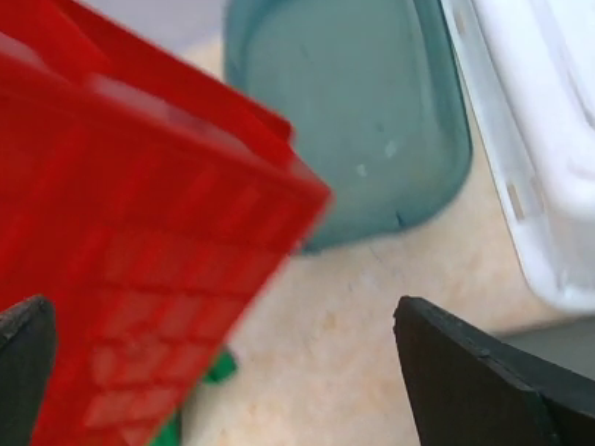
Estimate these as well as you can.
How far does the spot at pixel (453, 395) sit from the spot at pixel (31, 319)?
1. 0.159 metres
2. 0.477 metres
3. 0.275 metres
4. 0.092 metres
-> 4
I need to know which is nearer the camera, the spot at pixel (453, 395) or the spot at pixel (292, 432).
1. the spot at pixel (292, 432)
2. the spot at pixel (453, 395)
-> 2
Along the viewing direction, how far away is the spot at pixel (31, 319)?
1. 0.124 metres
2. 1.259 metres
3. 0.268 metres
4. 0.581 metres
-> 1
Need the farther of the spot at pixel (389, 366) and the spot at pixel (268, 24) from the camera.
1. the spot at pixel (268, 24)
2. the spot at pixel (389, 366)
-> 1
